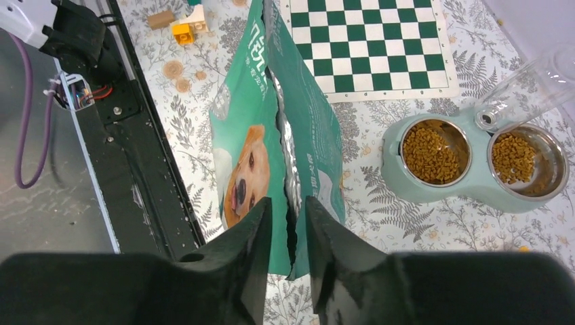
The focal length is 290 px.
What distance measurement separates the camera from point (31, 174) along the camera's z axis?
1.669 ft

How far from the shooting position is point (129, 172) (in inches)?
20.16

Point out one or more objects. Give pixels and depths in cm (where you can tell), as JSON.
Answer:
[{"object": "feeder", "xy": [407, 189], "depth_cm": 49.2}, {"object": "clear bottle", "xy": [522, 95]}]

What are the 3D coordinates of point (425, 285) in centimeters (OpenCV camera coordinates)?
(1.5, 1.3, 3.1)

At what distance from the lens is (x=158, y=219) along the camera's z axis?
496 millimetres

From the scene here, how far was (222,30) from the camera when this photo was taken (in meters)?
0.586

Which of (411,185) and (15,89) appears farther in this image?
(15,89)

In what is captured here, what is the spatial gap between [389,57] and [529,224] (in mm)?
394

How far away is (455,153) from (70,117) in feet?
2.282

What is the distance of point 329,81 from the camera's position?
0.562m

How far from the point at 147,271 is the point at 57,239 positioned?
0.594 meters

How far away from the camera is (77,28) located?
16.95 inches

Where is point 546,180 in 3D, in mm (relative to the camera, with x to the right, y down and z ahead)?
(431, 25, 487)

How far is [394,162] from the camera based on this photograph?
0.486m

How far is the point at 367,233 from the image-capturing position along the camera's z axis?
49.8cm

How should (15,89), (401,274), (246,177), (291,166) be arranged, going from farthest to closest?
(15,89) → (246,177) → (291,166) → (401,274)

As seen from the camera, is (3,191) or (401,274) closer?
(401,274)

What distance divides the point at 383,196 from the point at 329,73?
0.253 metres
